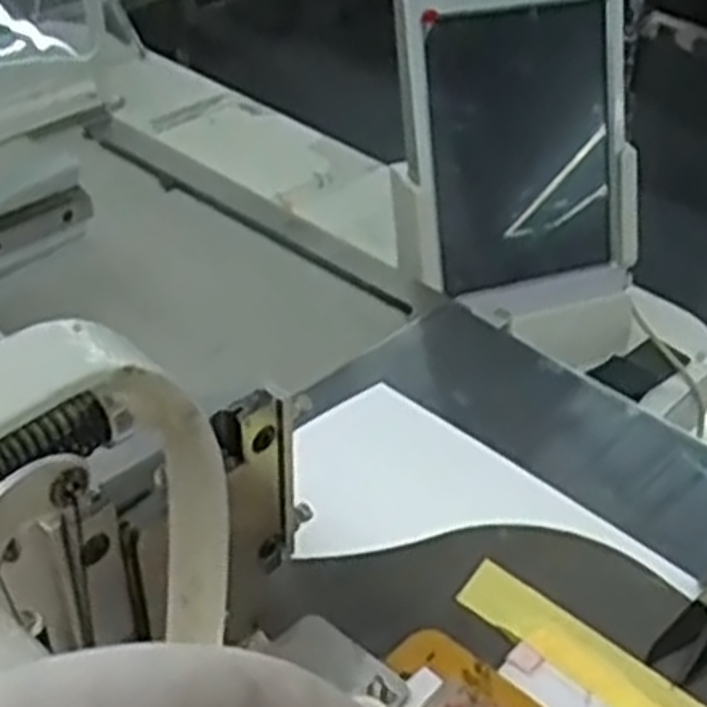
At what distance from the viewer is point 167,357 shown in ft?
1.77

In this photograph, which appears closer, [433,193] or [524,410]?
[524,410]

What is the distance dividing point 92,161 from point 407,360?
28.2 cm

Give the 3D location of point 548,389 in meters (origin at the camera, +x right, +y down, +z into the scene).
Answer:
(0.094, 0.017, 0.519)

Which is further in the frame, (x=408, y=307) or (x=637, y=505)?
(x=408, y=307)

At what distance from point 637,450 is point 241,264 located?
24.6cm

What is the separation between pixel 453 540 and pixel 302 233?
0.26m

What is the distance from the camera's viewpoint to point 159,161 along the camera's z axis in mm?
713

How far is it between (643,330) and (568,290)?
0.07 m

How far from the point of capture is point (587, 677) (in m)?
0.39

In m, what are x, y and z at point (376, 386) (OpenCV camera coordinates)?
(0.011, 0.016, 0.522)

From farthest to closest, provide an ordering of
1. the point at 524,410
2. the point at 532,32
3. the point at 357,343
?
the point at 532,32
the point at 357,343
the point at 524,410

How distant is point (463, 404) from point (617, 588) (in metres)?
0.12

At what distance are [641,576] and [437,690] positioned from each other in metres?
0.10

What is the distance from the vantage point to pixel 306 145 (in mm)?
947

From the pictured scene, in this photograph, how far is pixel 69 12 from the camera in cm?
96.0

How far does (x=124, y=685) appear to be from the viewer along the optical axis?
0.274ft

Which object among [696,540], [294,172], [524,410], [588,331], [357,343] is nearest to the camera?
[696,540]

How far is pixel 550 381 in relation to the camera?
52.6cm

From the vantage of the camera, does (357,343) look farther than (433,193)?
No

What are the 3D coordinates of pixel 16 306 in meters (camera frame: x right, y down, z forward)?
(-0.165, -0.023, 0.554)

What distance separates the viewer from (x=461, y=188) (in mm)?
672

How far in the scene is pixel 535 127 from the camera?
683 millimetres
